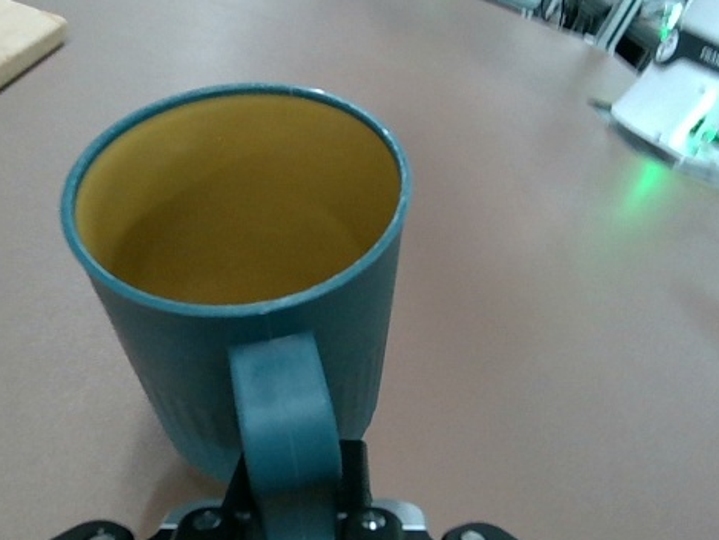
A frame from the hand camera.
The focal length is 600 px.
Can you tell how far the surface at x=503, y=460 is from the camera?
Somewhere near 27.2 cm.
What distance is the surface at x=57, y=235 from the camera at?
Depth: 28.1 cm.
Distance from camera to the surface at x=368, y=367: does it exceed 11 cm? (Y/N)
Y.
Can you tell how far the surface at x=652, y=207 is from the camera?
The camera is 62.5 cm from the surface at x=652, y=207.
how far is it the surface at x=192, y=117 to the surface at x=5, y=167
21.3 cm or so.
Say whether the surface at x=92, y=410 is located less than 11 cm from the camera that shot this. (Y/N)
N.
